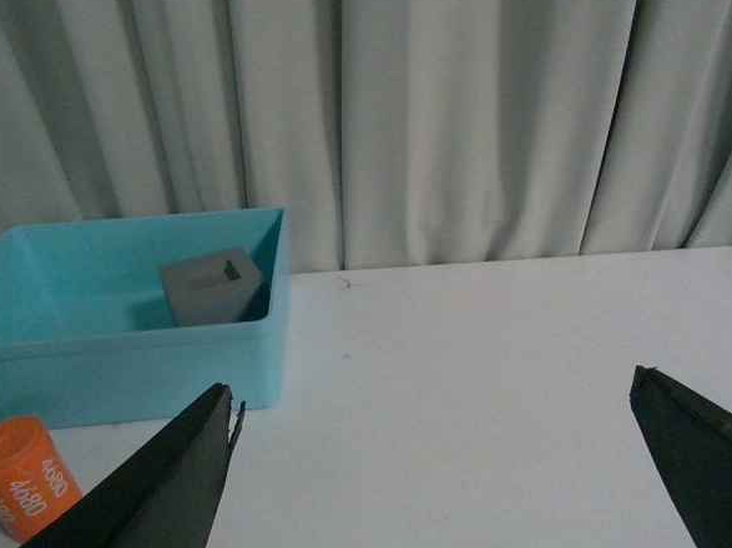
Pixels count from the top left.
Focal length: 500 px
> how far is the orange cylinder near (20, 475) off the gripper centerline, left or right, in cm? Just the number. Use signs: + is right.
-23.2
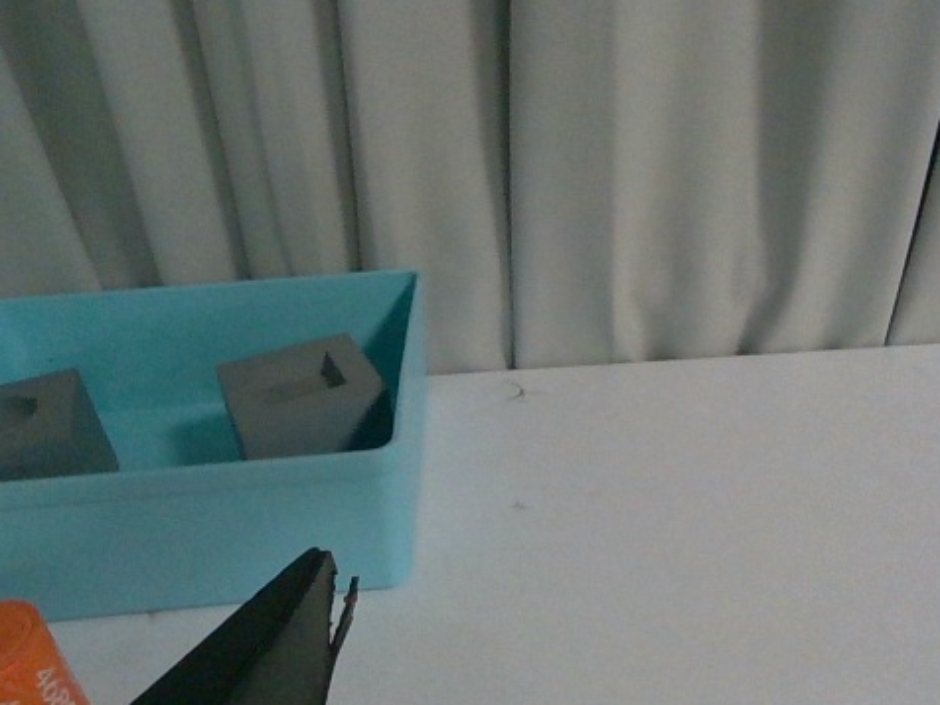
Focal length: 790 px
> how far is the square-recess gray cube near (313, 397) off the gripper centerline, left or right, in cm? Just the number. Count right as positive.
-15.5
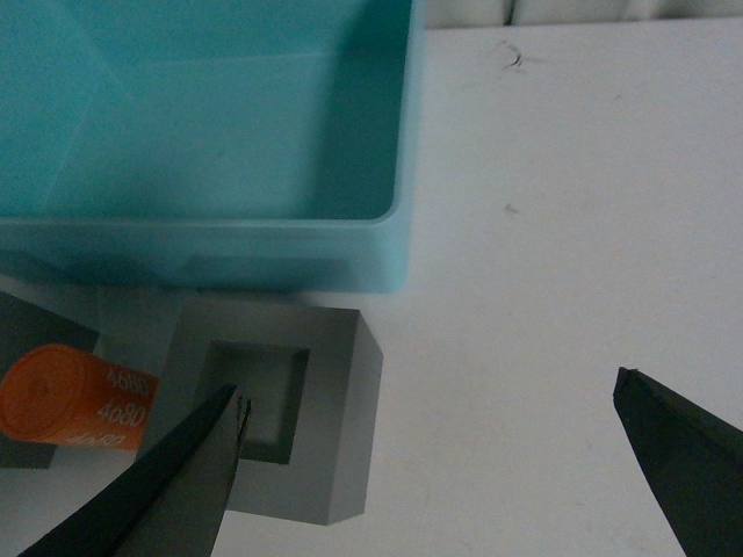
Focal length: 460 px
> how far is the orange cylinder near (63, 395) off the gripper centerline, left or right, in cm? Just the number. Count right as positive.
-15.4
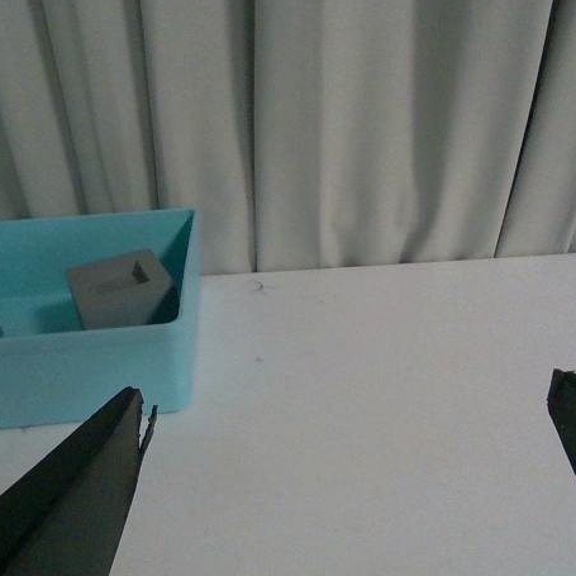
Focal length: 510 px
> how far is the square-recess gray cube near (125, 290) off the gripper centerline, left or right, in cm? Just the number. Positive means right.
-15.8
